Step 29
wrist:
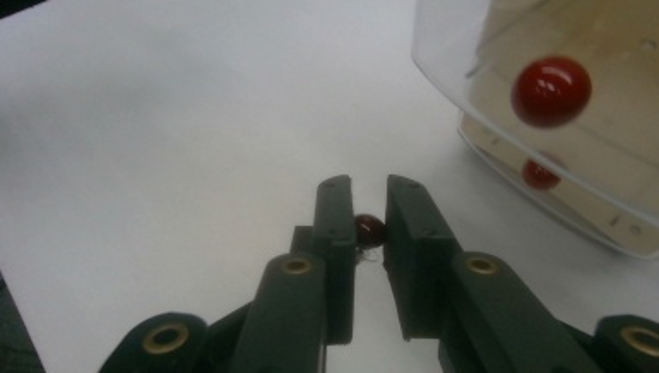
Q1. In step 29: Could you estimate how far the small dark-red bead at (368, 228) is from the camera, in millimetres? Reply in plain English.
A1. Approximately 91 mm.

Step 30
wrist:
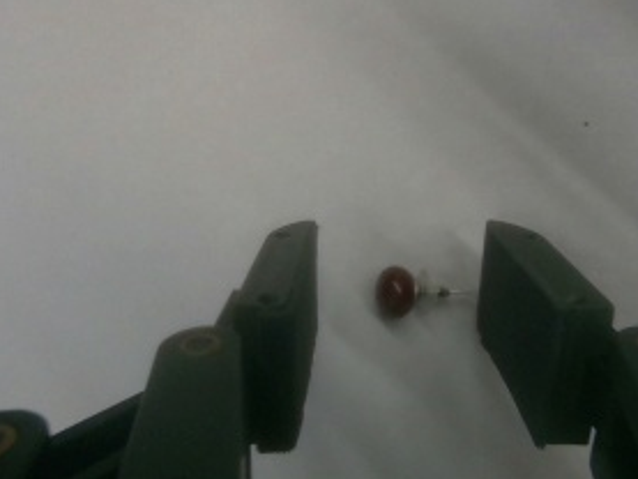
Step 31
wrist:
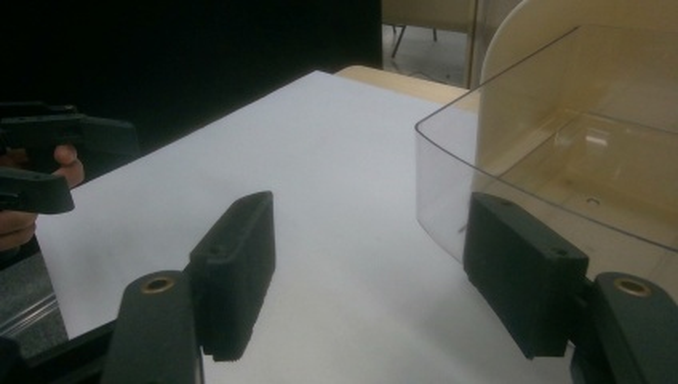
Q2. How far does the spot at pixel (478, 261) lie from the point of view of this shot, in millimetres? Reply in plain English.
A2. Depth: 92 mm.

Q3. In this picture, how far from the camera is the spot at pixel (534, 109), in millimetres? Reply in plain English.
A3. Approximately 229 mm.

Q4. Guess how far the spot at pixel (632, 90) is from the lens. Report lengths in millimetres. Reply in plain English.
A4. Somewhere near 246 mm.

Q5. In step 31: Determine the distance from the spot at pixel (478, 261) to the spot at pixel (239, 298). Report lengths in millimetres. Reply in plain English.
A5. Roughly 61 mm.

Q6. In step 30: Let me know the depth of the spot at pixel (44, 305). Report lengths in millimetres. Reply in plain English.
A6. Somewhere near 128 mm.

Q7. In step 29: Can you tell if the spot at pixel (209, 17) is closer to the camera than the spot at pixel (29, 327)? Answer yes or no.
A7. No

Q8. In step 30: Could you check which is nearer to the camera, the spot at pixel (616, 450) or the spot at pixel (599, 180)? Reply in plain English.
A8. It looks like the spot at pixel (616, 450) is nearer.

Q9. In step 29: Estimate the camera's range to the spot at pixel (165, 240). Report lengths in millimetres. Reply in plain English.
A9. It's 235 mm away.

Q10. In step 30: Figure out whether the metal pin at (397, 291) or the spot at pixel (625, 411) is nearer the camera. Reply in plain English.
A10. The spot at pixel (625, 411) is closest.

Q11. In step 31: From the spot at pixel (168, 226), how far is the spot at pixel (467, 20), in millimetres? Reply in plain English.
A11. The distance is about 1659 mm.

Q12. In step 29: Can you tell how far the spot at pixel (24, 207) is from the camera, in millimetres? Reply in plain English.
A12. 259 mm from the camera.

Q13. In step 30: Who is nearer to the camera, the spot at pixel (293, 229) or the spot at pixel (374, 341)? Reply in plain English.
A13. Pretty sure it's the spot at pixel (293, 229).

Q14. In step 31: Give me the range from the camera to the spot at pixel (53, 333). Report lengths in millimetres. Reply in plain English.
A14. Roughly 1185 mm.

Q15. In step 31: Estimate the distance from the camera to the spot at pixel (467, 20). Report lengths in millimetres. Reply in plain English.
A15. Roughly 1585 mm from the viewpoint.

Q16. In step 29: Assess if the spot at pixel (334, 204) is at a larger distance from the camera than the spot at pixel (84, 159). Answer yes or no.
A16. No

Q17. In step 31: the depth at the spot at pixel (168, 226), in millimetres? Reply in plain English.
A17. I'd estimate 383 mm.

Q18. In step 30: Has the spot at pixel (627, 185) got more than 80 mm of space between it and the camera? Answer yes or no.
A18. Yes

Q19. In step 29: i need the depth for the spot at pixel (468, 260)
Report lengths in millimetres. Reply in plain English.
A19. Approximately 73 mm.

